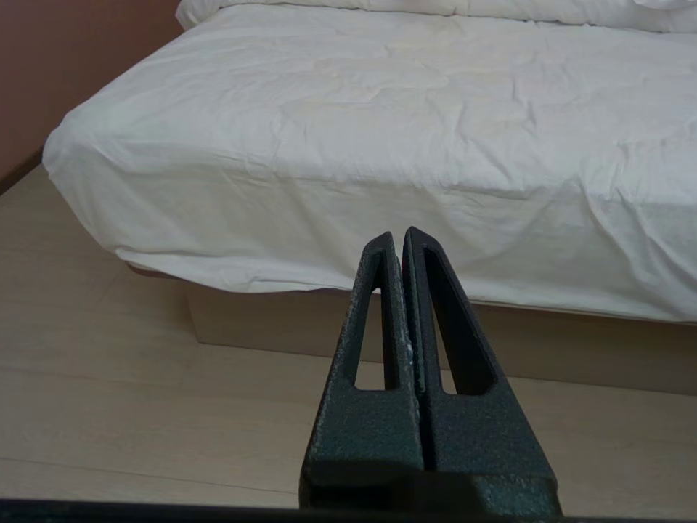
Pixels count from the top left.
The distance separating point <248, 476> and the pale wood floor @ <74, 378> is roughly forty-seven centimetres.
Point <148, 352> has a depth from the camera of one hundred twelve centimetres.
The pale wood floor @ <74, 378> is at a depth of one hundred seven centimetres.
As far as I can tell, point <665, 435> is one hundred centimetres from the camera.
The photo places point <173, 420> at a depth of one hundred centimetres.
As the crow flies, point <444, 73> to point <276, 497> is ninety-three centimetres.
